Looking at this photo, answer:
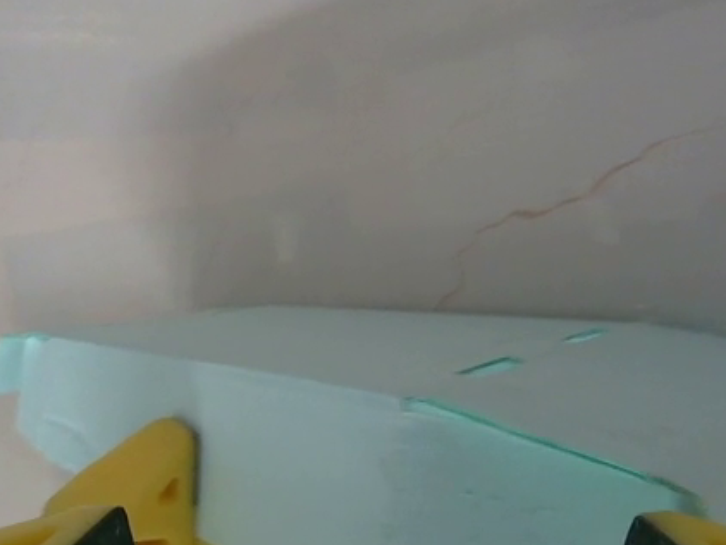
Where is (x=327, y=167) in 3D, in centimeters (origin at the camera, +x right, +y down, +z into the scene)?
(-1.3, -3.9, 25.5)

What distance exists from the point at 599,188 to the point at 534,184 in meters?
0.020

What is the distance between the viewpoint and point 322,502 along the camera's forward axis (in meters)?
0.124

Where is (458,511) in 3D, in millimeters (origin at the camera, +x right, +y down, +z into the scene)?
(16, 39, 109)

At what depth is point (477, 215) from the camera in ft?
0.718

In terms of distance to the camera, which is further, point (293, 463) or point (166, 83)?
point (166, 83)

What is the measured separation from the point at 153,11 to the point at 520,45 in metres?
0.178

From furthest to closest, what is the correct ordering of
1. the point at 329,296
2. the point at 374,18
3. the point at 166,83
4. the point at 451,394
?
1. the point at 166,83
2. the point at 329,296
3. the point at 374,18
4. the point at 451,394

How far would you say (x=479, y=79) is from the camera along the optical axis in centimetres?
20.8

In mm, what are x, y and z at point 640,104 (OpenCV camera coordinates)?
(74, -45, 180)

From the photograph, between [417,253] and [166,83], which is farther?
[166,83]

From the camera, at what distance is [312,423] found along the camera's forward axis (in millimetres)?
129

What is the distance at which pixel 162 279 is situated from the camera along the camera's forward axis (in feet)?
1.123

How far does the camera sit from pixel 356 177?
0.810 feet

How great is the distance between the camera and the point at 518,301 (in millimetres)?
216

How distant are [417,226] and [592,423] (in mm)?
129

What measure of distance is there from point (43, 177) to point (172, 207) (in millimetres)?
125

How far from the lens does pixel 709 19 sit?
0.165 m

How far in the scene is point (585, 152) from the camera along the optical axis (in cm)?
19.2

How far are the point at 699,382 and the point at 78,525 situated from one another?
0.121 metres

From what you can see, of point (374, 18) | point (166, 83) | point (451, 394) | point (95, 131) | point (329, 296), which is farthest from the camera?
point (95, 131)

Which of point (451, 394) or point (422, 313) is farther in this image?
point (422, 313)
